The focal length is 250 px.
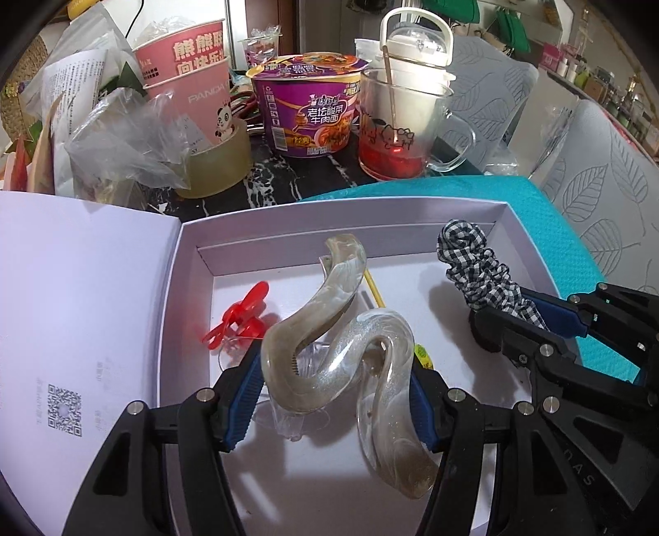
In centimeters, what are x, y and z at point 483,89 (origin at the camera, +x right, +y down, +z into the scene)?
(34.0, -41.5, 35.5)

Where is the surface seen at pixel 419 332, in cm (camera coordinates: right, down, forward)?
(5.9, 3.5, 15.4)

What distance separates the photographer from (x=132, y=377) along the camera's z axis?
0.07 metres

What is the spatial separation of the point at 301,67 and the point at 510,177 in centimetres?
28.2

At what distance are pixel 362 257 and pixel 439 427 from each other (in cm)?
8.2

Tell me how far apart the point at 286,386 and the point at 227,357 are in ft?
0.28

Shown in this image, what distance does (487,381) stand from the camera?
0.446 ft

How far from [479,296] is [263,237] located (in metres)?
0.12

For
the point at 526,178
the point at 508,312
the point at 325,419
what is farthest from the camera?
the point at 526,178

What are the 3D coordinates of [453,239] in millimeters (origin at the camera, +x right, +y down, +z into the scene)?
(66, -21, 121)

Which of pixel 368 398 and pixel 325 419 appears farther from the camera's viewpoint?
pixel 325 419

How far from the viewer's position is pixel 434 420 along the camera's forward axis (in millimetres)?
66

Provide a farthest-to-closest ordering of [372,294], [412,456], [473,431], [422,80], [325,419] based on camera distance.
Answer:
[422,80]
[372,294]
[325,419]
[412,456]
[473,431]

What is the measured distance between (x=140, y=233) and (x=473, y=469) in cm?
16.6

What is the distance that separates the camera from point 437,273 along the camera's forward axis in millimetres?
177

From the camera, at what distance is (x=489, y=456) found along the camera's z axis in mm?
109

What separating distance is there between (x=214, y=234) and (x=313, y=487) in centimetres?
15.7

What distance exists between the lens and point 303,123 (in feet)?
0.73

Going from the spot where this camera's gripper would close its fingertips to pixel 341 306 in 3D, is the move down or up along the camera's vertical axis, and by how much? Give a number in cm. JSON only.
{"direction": "up", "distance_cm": 2.4}

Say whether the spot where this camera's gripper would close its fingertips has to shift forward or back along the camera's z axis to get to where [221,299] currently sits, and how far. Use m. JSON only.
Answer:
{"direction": "forward", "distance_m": 0.031}

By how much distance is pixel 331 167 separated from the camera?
26.1cm

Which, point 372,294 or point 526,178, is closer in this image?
point 372,294

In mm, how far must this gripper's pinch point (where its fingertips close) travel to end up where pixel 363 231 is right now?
73

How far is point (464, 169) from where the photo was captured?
27.8 cm

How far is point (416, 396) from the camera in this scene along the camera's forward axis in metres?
0.08

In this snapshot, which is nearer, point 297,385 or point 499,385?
point 297,385

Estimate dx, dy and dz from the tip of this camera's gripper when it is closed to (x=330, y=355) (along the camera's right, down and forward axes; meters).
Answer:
(0.001, -0.007, -0.040)
